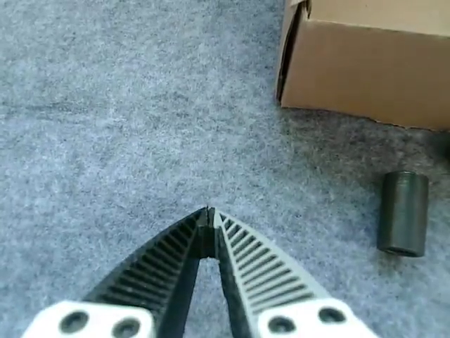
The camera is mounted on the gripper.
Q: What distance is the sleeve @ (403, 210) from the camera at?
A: about 5in
